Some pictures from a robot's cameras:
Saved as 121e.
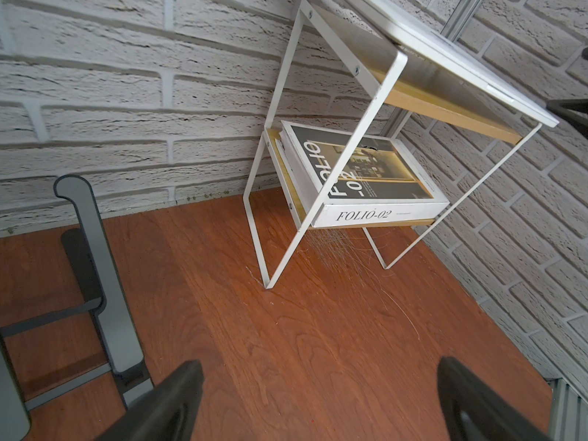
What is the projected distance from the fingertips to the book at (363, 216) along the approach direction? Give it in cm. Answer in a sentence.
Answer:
For the fingertips to be even with the book at (363, 216), the arm must advance 25.9 cm.
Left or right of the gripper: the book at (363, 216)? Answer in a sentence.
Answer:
Relative to the gripper, the book at (363, 216) is on the right.
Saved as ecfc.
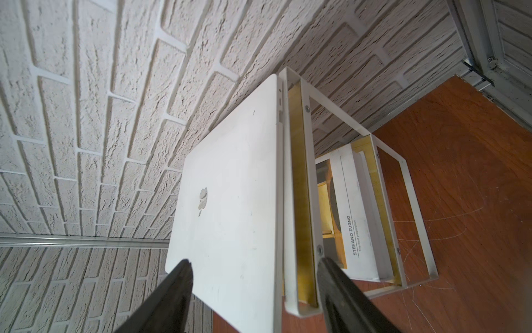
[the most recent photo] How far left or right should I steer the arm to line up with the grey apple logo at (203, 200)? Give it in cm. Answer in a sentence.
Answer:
The sideways correction needed to align the end effector with the grey apple logo at (203, 200) is 8.1 cm to the left.
